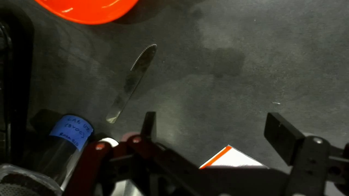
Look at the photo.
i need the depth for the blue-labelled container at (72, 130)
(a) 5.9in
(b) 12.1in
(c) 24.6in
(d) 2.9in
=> (b)
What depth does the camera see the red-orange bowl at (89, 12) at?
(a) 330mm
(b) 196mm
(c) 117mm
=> (b)
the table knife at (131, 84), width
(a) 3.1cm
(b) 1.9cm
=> (b)
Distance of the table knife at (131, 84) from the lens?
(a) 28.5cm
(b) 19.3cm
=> (a)
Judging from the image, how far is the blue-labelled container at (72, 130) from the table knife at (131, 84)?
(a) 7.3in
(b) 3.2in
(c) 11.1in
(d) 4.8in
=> (d)
